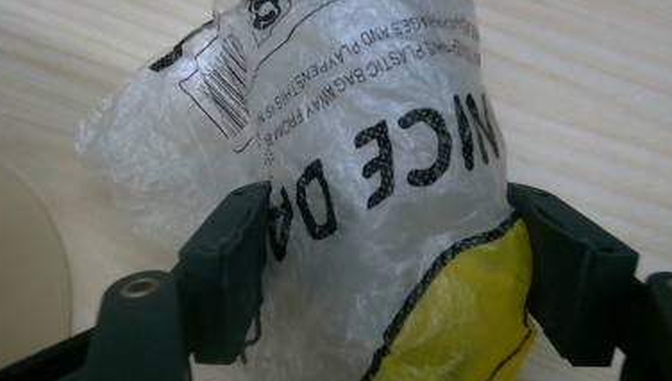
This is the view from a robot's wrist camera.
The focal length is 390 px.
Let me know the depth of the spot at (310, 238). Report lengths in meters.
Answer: 0.078 meters
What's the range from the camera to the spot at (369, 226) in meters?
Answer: 0.072 meters
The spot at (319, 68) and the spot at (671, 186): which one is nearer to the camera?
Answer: the spot at (319, 68)
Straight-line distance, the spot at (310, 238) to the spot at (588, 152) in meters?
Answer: 0.102 meters
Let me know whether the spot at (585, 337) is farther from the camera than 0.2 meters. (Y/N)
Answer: N
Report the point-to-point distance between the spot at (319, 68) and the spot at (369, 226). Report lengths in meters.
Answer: 0.033 meters
